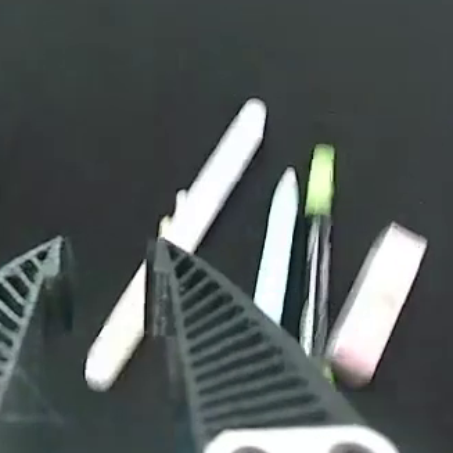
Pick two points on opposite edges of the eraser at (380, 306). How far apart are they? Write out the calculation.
Physical span ≈ 2.1 cm
Edges: (349, 293), (399, 315)
Span in the image = √((399 − 349)² + (315 − 293)²) = 55 px
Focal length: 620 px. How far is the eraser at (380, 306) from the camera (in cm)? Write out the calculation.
Depth = focal length × physical span ÷ span in the image = 620 × 2.1 ÷ 55 = 23.7 cm
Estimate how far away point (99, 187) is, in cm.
28.0
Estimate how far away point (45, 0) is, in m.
0.340
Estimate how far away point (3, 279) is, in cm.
11.3
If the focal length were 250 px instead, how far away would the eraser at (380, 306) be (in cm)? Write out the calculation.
Depth = focal length × physical span ÷ span in the image = 250 × 2.1 ÷ 55 = 9.5 cm
